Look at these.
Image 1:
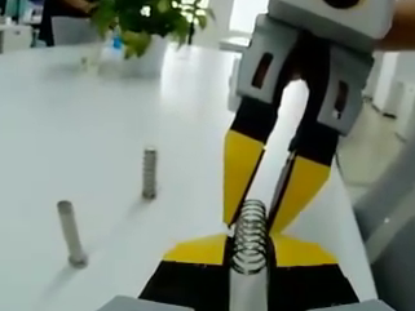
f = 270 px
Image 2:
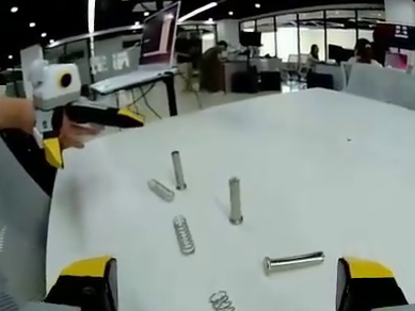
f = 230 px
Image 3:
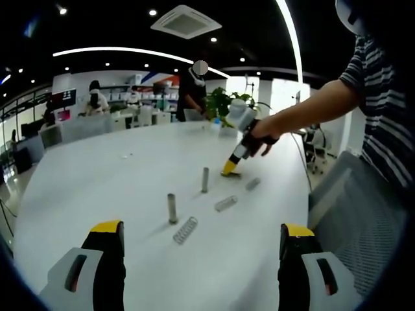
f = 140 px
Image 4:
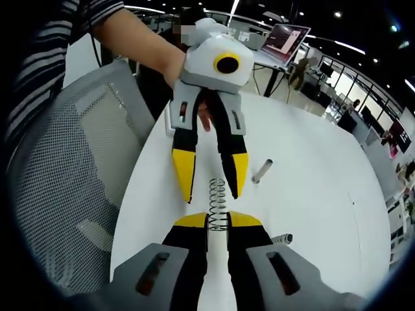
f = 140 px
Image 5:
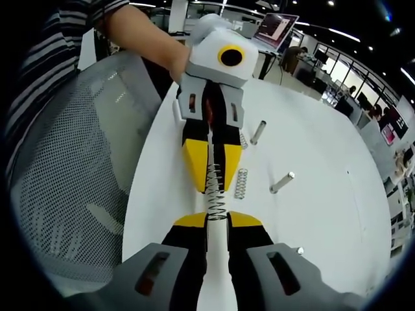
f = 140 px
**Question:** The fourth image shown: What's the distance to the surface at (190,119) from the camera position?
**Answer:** ~13 centimeters

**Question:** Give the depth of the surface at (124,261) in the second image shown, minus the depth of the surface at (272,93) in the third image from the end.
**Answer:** -373 centimeters

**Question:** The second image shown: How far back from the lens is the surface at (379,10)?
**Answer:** ~329 centimeters

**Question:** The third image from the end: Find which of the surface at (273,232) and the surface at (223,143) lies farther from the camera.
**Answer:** the surface at (223,143)

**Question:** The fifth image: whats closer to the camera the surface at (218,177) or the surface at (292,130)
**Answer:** the surface at (218,177)

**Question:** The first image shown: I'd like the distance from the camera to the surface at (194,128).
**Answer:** ~48 centimeters

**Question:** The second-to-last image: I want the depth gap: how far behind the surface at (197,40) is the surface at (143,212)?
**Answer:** ~6 centimeters

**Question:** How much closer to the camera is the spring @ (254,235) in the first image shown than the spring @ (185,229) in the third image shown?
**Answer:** 8 centimeters

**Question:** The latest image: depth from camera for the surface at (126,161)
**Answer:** ~23 centimeters

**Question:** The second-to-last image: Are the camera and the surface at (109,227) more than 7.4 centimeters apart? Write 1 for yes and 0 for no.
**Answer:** 1

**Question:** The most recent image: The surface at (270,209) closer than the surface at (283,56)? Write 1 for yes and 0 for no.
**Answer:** 1

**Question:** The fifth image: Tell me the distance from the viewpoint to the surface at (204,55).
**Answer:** ~11 centimeters

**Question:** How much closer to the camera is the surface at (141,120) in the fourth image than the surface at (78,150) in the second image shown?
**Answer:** 29 centimeters

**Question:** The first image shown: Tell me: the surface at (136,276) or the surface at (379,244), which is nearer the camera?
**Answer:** the surface at (136,276)

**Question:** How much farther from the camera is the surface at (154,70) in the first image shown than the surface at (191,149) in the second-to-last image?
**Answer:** 64 centimeters

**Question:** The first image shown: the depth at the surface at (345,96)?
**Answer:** ~14 centimeters

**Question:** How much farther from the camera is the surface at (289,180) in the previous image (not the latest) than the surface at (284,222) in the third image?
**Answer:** 4 centimeters

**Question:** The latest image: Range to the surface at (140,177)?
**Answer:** ~20 centimeters

